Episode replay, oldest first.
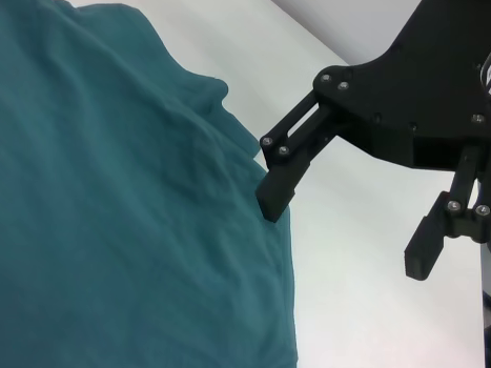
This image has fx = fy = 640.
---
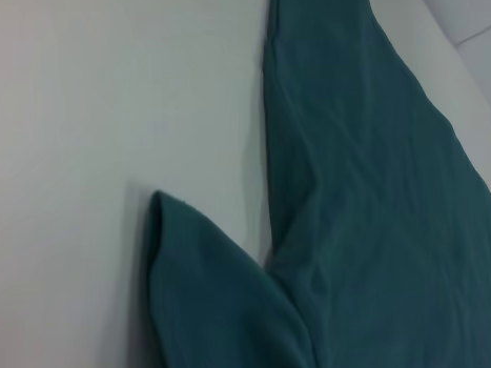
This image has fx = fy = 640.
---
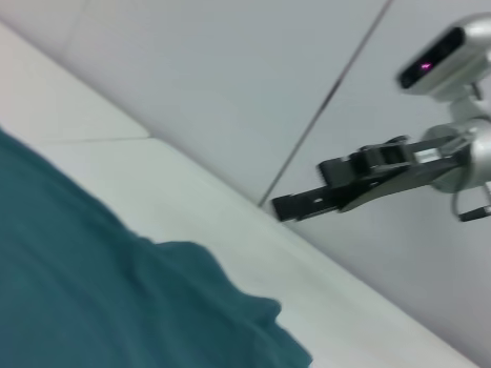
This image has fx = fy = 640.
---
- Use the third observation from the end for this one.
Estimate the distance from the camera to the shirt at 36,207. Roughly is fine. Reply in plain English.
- Estimated at 333 millimeters.
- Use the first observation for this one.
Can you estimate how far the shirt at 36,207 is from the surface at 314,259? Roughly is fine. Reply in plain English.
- It comes to 203 millimeters.
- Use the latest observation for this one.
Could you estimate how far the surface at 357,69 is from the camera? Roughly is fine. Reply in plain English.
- I'd say 822 millimeters.
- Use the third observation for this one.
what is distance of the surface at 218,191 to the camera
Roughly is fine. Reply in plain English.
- It's 843 millimeters away.
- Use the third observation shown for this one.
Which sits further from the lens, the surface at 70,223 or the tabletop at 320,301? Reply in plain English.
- The tabletop at 320,301 is farther.
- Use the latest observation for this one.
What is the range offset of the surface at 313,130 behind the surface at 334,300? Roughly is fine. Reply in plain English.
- It's 120 millimeters deeper.
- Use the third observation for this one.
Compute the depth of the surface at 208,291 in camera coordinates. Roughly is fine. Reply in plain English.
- 536 millimeters, roughly.
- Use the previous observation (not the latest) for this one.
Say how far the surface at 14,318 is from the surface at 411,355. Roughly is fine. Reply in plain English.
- Just about 287 millimeters.
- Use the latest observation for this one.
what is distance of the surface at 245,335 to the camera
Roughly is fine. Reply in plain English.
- The depth is 511 millimeters.
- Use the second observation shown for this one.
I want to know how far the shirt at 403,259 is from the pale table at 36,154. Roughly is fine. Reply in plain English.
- Close to 313 millimeters.
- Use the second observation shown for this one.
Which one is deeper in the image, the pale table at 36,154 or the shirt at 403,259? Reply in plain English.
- That would be the shirt.
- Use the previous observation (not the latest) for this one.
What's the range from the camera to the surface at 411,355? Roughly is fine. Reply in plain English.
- Its depth is about 400 millimeters.
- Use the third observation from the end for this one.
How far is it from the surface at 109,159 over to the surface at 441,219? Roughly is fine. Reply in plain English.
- Roughly 208 millimeters.
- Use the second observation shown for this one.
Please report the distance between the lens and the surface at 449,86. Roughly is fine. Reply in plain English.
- About 847 millimeters.
